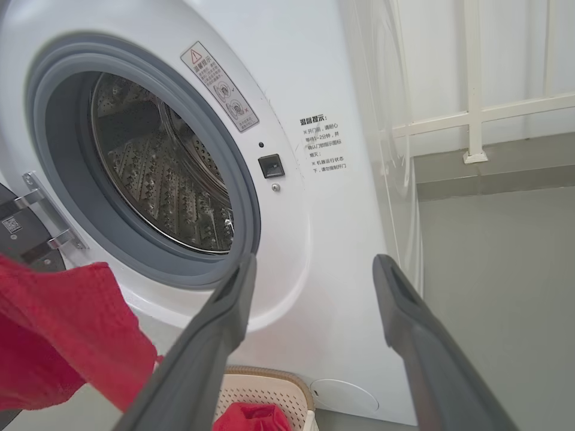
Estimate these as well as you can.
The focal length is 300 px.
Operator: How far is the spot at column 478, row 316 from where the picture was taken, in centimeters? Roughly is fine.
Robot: 53
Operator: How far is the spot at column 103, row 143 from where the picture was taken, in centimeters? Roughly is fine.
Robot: 46
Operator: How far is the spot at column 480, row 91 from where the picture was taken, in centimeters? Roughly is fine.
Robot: 76
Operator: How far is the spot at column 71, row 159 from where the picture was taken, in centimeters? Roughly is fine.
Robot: 41
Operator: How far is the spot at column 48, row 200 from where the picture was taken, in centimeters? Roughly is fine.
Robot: 43
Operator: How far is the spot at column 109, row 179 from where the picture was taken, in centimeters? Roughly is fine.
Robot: 47
